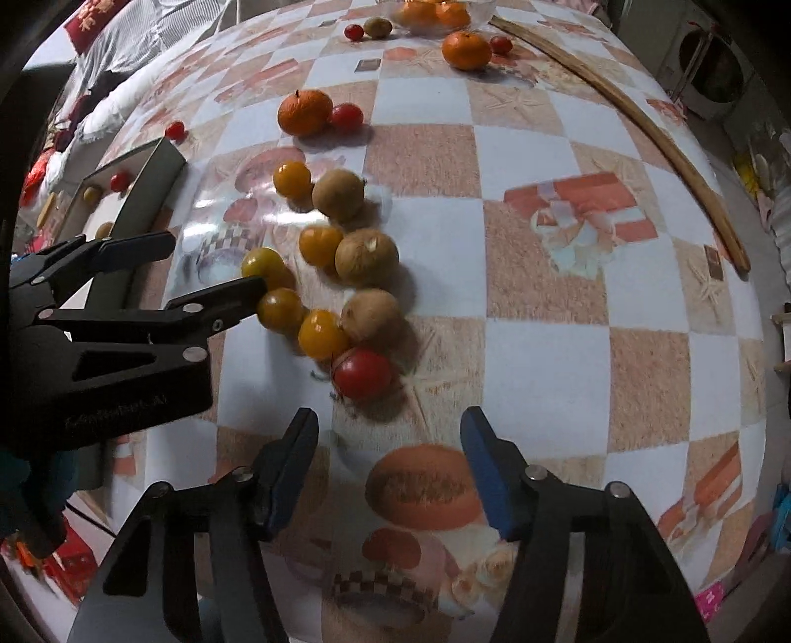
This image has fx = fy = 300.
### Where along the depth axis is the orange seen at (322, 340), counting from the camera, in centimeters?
12.2

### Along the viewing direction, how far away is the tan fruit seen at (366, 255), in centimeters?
11.8

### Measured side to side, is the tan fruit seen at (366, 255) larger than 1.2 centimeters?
Yes

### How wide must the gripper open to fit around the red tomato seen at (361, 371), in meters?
0.024

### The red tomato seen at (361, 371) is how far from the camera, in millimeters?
117

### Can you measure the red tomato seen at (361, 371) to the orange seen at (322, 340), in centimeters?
2.1

